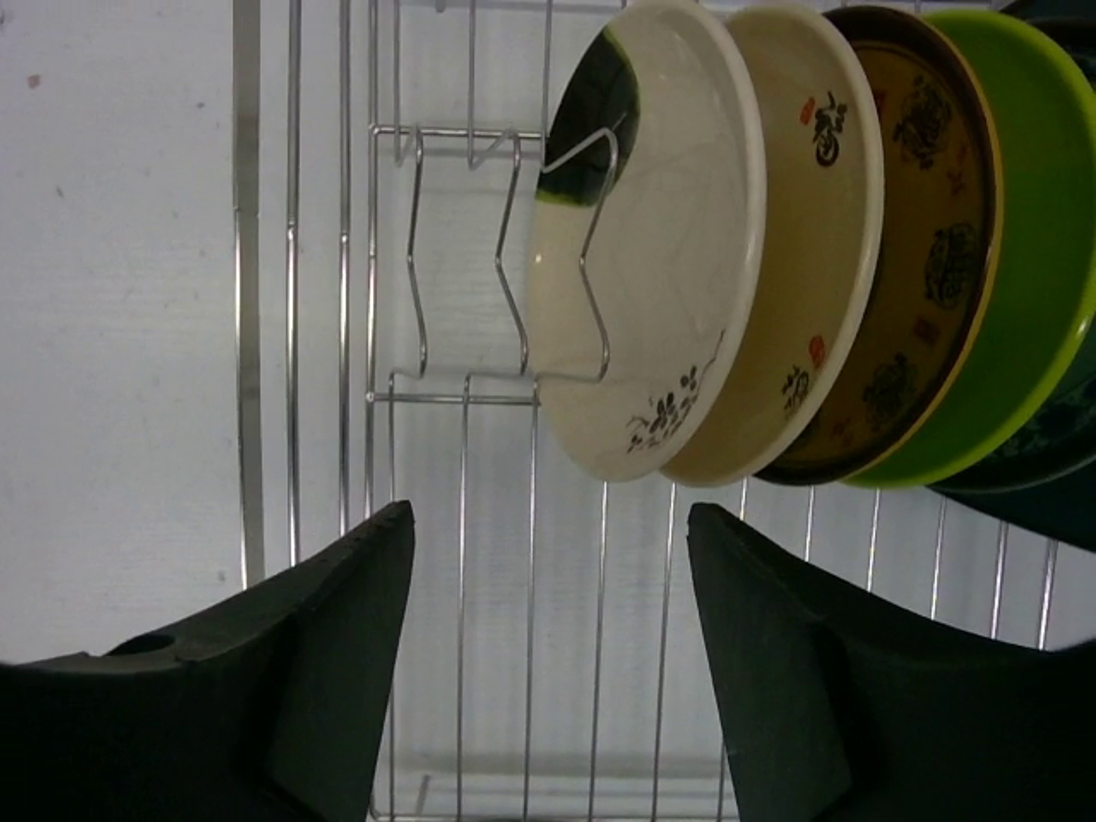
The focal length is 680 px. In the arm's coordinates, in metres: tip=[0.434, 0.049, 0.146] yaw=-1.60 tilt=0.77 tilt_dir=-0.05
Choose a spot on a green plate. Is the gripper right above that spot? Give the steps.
Green plate: pixel (1040, 98)
Where the gripper would land: (543, 443)
Error right in the picture ~ 0.127 m
Error up in the picture ~ 0.102 m
Picture right, in the arm's axes = (cos(yaw), sin(yaw)) = (cos(-1.60), sin(-1.60)) = (-0.029, -1.000)
Picture up, in the arm's axes = (-sin(yaw), cos(yaw)) = (1.000, -0.029)
Move = error right * picture right + error up * picture up = 0.127 * (-0.029, -1.000) + 0.102 * (1.000, -0.029) = (0.098, -0.130) m
Goal = tip + move = (0.434, 0.049) + (0.098, -0.130) = (0.532, -0.081) m
Length of the move = sqrt(0.098**2 + (-0.130)**2) = 0.163 m
Lined up (within 0.02 m)? 0.163 >= 0.02, so no
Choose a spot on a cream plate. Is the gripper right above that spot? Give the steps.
Cream plate: pixel (663, 77)
Where the gripper would land: (543, 443)
Error right in the picture ~ 0.036 m
Error up in the picture ~ 0.121 m
Picture right, in the arm's axes = (cos(yaw), sin(yaw)) = (cos(-1.60), sin(-1.60)) = (-0.029, -1.000)
Picture up, in the arm's axes = (-sin(yaw), cos(yaw)) = (1.000, -0.029)
Move = error right * picture right + error up * picture up = 0.036 * (-0.029, -1.000) + 0.121 * (1.000, -0.029) = (0.120, -0.040) m
Goal = tip + move = (0.434, 0.049) + (0.120, -0.040) = (0.554, 0.009) m
Length of the move = sqrt(0.120**2 + (-0.040)**2) = 0.126 m
Lined up (within 0.02 m)? 0.126 >= 0.02, so no
